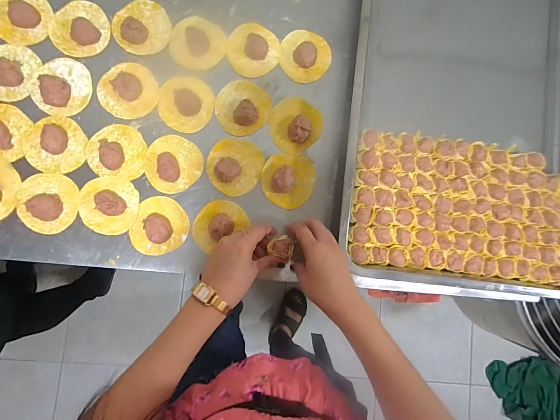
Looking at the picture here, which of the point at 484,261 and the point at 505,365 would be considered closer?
the point at 484,261

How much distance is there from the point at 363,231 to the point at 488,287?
193 mm

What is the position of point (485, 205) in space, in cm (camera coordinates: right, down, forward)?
(30.3, -0.7, 46.7)

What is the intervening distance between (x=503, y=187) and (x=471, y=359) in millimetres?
1128

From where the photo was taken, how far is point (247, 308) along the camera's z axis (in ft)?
3.985

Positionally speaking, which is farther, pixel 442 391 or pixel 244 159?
pixel 442 391

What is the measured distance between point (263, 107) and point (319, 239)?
8.74 inches

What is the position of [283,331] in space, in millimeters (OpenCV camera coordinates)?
(13, 430, 1121)

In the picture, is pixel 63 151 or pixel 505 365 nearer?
pixel 63 151

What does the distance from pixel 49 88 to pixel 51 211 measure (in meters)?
0.170

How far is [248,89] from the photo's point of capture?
0.479 meters

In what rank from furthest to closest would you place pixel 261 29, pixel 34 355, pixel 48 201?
pixel 34 355, pixel 261 29, pixel 48 201

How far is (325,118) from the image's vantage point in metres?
0.492

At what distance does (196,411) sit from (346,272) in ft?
0.734

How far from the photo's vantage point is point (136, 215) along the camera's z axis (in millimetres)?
449

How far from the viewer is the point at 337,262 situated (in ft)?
1.233

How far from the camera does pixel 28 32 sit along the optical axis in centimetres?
45.1

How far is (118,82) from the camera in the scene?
1.459 feet

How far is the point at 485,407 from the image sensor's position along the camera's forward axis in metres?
1.282

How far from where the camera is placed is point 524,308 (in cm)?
68.2

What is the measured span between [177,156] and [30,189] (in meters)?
0.203

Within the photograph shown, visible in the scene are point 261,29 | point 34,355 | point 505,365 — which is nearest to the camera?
point 261,29

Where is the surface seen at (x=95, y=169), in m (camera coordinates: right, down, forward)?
(-0.261, -0.058, 0.449)
